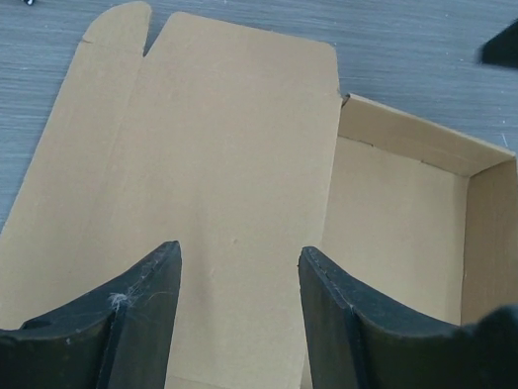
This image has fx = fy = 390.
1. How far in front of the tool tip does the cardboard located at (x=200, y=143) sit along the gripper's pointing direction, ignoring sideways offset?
6.2in or so.
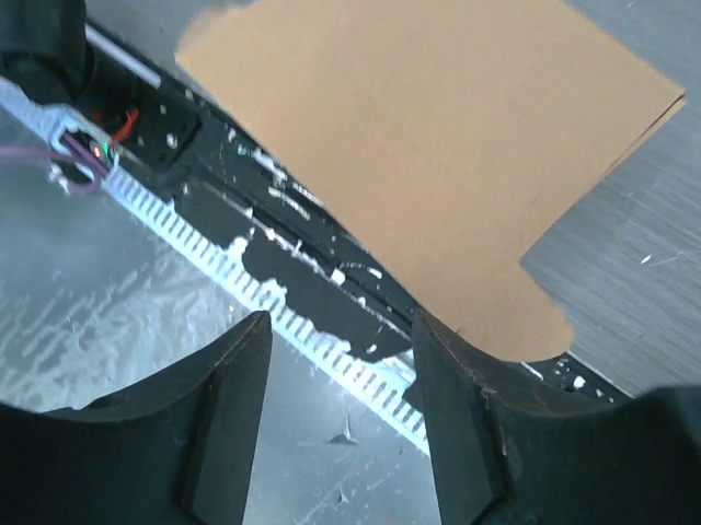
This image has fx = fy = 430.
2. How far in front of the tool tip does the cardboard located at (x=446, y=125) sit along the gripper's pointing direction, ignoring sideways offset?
6.6in or so.
